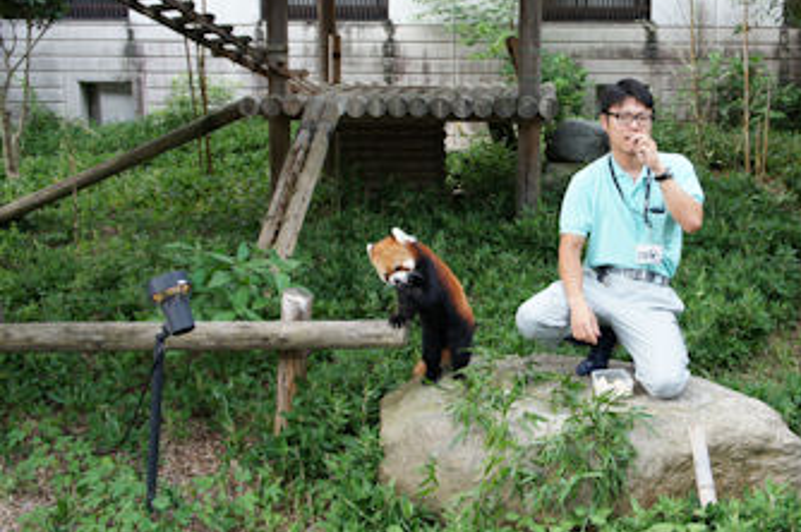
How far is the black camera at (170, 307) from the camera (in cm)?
418.0
